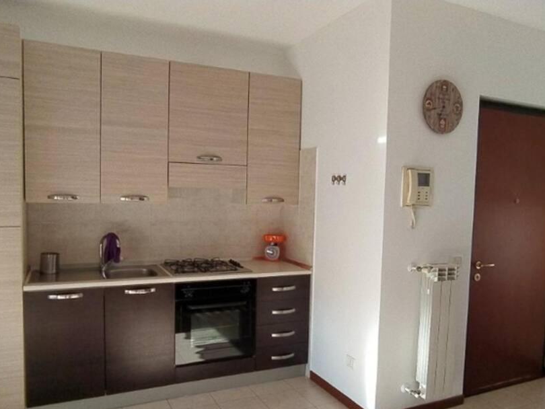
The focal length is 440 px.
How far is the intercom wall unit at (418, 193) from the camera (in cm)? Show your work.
Edge pixels: (415, 167), (413, 228)
True size ≈ 37.7 cm
Size in pixels = √((415 − 413)² + (228 − 167)²) = 61 px
Depth = focal length × true size ÷ size in pixels = 440 × 37.7 ÷ 61 = 271.9 cm
